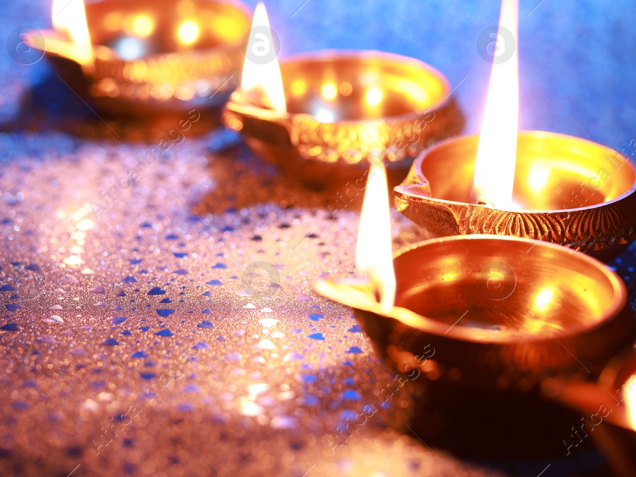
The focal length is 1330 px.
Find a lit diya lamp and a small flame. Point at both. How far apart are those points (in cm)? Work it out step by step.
Lit diya lamp: at (481, 307), depth ≈ 31.4 cm
Small flame: at (501, 100), depth ≈ 34.0 cm
Gap across the image ≈ 5.1 cm
Depth gap = 34.0 - 31.4 = 2.6 cm
Distance = √(gap across the image² + depth gap²) = √(5.1² + 2.6²) = 5.7 cm
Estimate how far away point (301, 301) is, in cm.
32.8
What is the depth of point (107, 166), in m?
0.394
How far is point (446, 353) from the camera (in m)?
0.272
